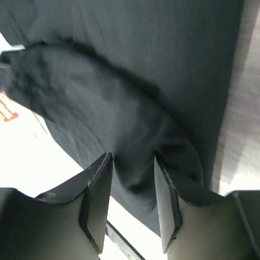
From the wrist camera view, how far is the black cloth @ (142, 59) from the fingertips in inches? Use a full sentence.
Answer: From the end effector fingertips to the black cloth @ (142, 59) it is 2.5 inches.
